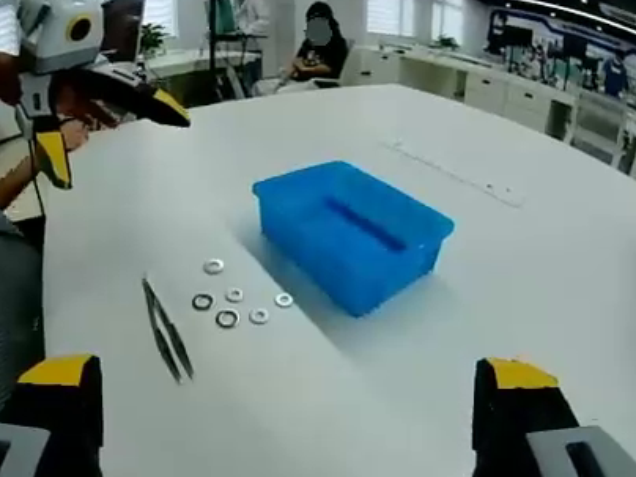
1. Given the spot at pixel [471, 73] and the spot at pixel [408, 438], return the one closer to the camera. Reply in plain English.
The spot at pixel [408, 438].
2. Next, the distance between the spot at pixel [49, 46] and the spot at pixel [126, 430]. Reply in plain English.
My estimate is 27.2 cm.
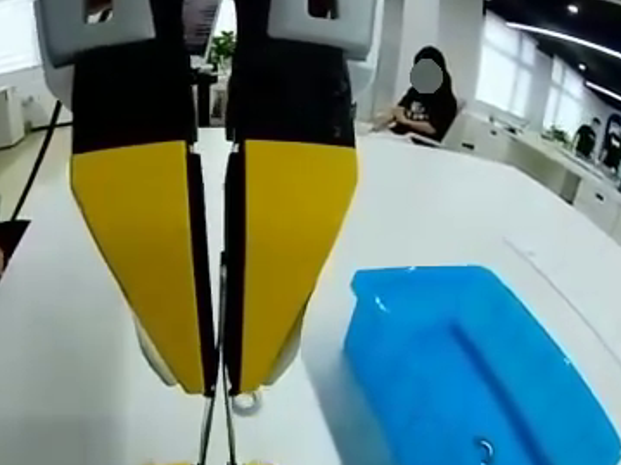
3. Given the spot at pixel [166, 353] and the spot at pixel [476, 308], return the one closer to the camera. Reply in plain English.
The spot at pixel [166, 353].
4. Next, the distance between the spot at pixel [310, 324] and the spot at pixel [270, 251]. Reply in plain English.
My estimate is 18.5 cm.
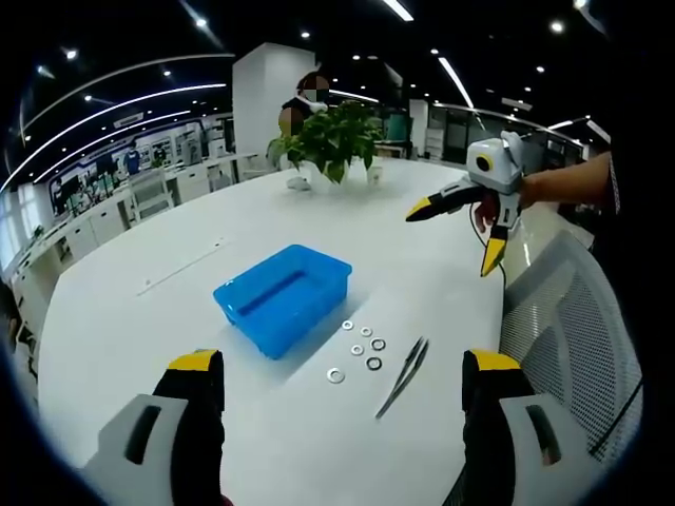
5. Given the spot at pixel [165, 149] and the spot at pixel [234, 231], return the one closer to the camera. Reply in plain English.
The spot at pixel [234, 231].
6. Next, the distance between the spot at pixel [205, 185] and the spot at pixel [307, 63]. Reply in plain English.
My estimate is 283.8 cm.
